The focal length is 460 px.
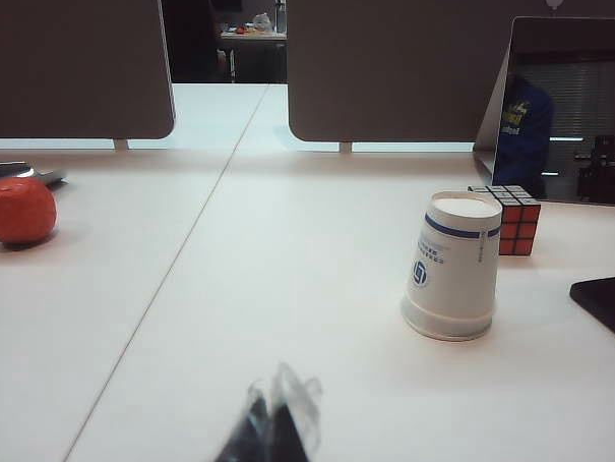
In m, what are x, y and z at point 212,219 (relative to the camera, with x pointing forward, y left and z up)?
(0.563, 0.115, 0.014)

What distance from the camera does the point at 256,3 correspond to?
364.7cm

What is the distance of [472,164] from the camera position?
0.745m

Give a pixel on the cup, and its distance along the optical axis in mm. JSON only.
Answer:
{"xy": [451, 265], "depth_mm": 340}

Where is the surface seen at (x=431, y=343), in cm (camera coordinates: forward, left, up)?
(36.0, -9.7, -8.8)

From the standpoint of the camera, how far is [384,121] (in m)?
0.780

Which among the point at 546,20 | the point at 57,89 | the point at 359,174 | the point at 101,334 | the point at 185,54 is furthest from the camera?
the point at 185,54

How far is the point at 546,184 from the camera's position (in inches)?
24.23

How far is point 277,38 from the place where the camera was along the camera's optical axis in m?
3.235

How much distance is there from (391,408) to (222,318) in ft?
0.522

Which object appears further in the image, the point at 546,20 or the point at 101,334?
the point at 546,20

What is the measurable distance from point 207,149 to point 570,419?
686 mm

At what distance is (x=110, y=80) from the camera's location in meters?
0.749

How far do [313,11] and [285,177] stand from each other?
259 millimetres

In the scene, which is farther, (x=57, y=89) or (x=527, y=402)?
(x=57, y=89)

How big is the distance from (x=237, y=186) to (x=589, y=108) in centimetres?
47.6

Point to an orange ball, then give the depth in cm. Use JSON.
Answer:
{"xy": [17, 209], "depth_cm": 47.0}

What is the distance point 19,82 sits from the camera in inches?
29.36

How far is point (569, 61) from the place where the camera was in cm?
57.9
